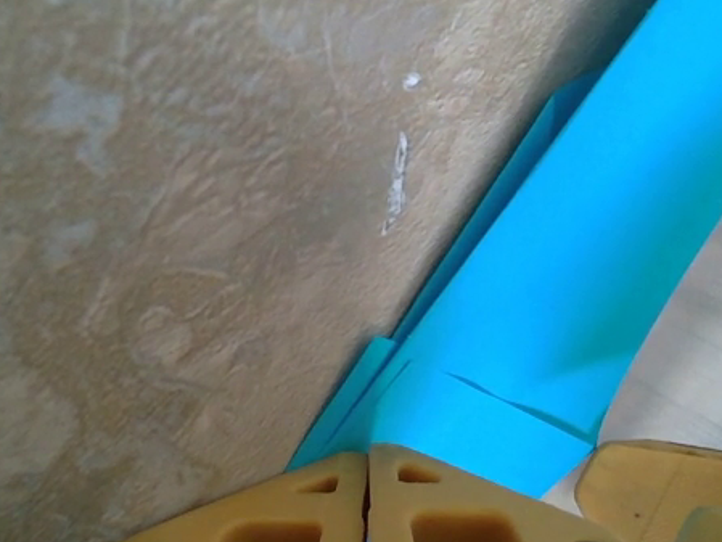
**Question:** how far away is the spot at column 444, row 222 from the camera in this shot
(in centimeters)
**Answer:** 8.4cm

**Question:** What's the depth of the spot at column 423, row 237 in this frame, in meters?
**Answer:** 0.082m

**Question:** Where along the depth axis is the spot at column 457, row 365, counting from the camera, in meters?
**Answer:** 0.101m

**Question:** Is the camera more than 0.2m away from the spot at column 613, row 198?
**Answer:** no

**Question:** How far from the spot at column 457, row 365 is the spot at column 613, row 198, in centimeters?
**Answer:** 4.3cm

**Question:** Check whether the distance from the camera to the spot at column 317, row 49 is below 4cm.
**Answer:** no

